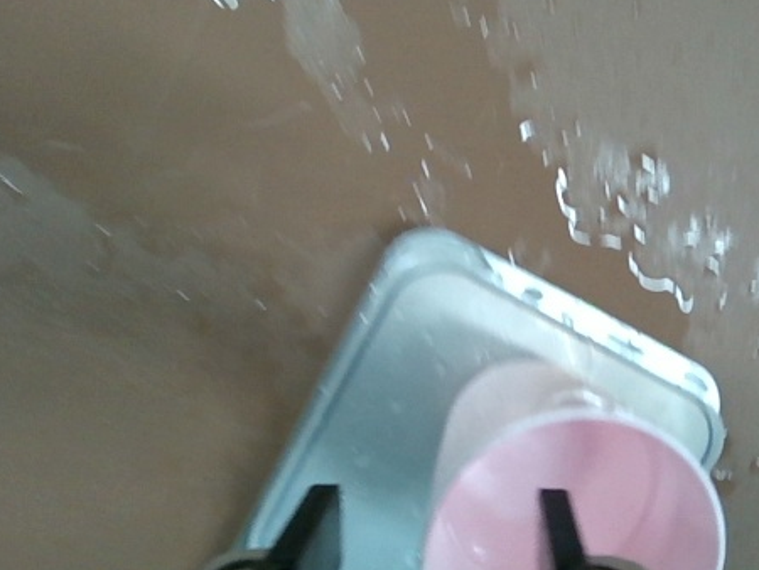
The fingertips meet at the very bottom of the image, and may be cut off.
From the fingertips, the distance to the pink cup at [640, 503] comes to 0.092 meters.
For the fingertips to be even with the scale at [439, 378], the arm must advance 0.070 meters.
Measured in the wrist cam image, the scale at [439, 378]'s vertical distance from the end effector's aim line is 0.028 meters up.
